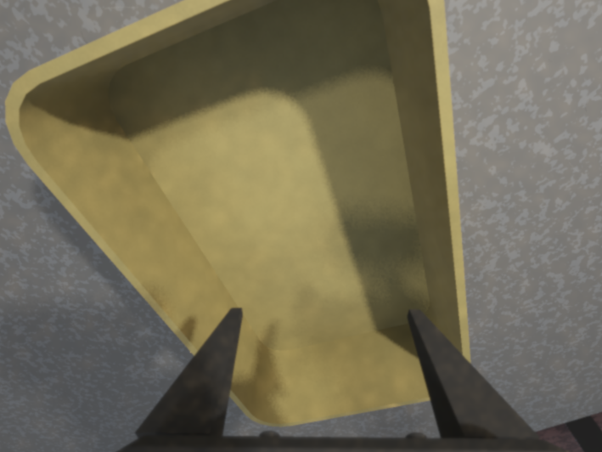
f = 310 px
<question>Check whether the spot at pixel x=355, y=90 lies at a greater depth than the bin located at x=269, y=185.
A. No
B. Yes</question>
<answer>A. No</answer>
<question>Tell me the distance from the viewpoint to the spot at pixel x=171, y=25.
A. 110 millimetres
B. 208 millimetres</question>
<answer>A. 110 millimetres</answer>
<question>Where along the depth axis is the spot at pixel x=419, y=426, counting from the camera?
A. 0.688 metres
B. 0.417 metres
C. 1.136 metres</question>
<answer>B. 0.417 metres</answer>
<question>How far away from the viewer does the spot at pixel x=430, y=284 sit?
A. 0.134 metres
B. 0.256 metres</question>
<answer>B. 0.256 metres</answer>
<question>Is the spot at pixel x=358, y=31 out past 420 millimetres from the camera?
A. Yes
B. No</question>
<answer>B. No</answer>
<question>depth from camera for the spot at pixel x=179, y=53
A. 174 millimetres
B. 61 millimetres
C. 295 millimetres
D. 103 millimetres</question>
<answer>A. 174 millimetres</answer>
